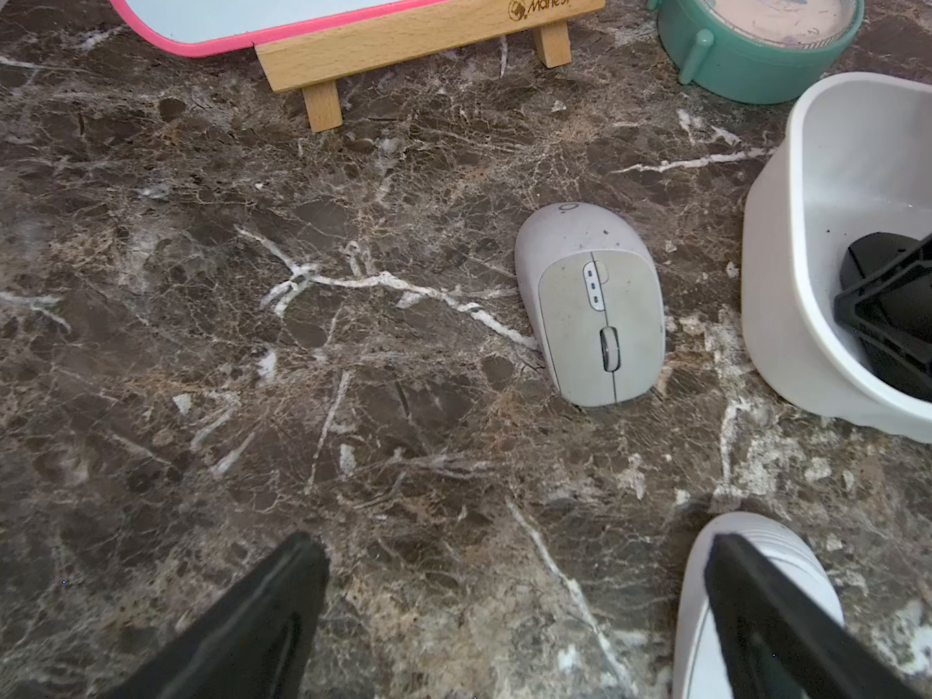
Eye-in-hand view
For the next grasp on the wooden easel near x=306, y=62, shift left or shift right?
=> That's left.
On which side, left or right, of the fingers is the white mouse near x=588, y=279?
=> I'd say right.
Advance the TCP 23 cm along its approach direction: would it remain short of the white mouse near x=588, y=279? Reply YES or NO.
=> NO.
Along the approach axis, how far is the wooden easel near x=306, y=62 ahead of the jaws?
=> 181 mm along the approach axis.
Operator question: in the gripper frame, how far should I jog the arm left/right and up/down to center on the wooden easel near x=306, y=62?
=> Move 103 mm left and 93 mm up.
